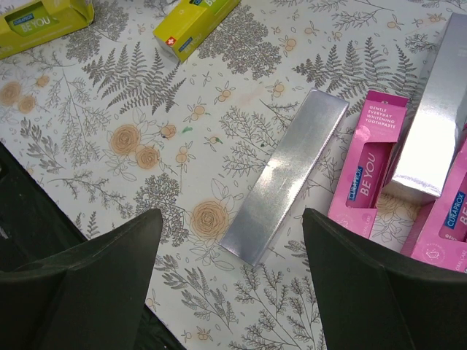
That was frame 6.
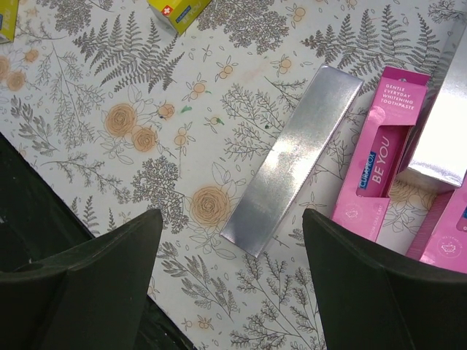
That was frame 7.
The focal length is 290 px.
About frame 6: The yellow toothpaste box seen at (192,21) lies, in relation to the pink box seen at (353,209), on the left side of it in the image.
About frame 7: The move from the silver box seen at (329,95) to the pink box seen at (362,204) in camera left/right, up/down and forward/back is 22 mm right, 88 mm down and 8 mm back.
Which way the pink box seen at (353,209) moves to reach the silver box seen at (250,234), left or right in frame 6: left.
